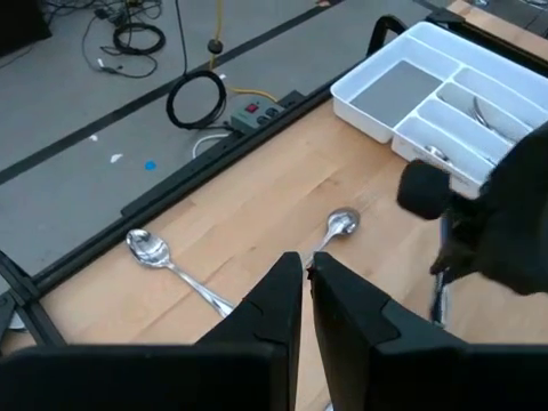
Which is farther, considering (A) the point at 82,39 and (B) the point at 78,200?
(A) the point at 82,39

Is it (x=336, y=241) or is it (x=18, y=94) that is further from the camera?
(x=18, y=94)

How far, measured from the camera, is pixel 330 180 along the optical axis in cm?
55.0

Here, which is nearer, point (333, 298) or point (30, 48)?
point (333, 298)

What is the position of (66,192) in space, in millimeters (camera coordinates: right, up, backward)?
(-865, 55, -1532)

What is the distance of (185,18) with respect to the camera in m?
2.25

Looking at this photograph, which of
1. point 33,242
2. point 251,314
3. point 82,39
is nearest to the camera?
point 251,314

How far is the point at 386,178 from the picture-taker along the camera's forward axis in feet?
1.82

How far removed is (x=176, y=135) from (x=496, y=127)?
1405 millimetres

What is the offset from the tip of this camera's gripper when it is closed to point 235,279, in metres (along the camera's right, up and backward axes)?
(-0.057, -0.071, -0.350)

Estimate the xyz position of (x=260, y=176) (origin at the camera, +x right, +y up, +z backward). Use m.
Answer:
(-0.019, 0.043, -0.548)

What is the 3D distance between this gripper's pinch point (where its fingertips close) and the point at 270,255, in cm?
37.3

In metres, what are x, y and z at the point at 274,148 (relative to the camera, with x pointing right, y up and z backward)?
(0.001, 0.088, -0.578)

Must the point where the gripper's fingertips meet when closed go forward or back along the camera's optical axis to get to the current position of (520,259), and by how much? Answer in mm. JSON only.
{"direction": "forward", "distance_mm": 153}

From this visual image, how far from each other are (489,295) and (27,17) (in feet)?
8.13

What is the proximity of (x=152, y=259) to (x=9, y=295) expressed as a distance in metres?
0.16

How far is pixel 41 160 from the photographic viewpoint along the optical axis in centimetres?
161.9

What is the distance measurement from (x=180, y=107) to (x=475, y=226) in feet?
5.41

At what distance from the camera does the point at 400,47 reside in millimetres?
695

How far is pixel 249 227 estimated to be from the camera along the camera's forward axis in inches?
19.67

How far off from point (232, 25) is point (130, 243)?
82.09 inches

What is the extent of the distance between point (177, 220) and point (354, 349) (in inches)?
18.04

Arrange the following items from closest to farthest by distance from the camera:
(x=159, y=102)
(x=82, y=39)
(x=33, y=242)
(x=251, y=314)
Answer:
(x=251, y=314)
(x=33, y=242)
(x=159, y=102)
(x=82, y=39)

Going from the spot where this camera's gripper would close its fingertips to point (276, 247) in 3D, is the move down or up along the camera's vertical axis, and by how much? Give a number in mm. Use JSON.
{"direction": "down", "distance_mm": 35}

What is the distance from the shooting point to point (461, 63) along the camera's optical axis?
0.65 meters

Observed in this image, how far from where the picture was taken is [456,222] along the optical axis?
336mm

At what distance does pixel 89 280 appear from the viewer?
0.45 metres
